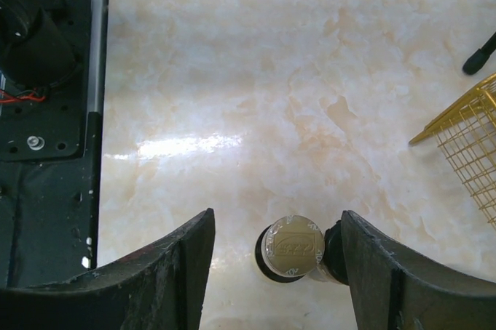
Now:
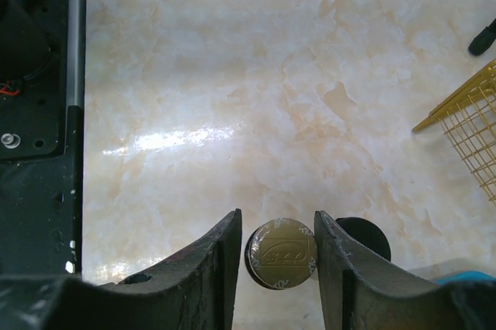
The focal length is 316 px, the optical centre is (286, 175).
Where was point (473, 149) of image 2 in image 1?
[465, 161]
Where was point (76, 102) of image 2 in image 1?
[95, 109]
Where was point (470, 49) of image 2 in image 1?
[464, 68]
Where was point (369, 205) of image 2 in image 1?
[367, 211]
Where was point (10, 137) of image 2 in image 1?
[35, 139]
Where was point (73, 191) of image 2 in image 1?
[90, 191]
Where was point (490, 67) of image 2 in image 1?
[478, 87]
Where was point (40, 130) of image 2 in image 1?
[62, 134]
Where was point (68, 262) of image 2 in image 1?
[84, 258]
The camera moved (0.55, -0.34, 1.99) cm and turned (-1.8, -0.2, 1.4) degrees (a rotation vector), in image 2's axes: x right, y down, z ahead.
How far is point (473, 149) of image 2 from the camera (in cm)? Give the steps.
In image 1: (465, 161)
Lens distortion: small
Without the rotation = (465, 161) rotated by (1.8, 0.2, -1.4) degrees = (466, 147)
Parallax in x = 466 - 473 = -7 px, too small to triangulate
Depth by eye ≈ 31.4 cm
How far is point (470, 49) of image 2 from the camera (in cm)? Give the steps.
In image 1: (464, 68)
Lens distortion: small
Without the rotation = (464, 68) rotated by (1.8, 0.2, -1.4) degrees = (465, 52)
Parallax in x = 465 - 470 = -5 px, too small to triangulate
Depth by eye ≈ 34.2 cm
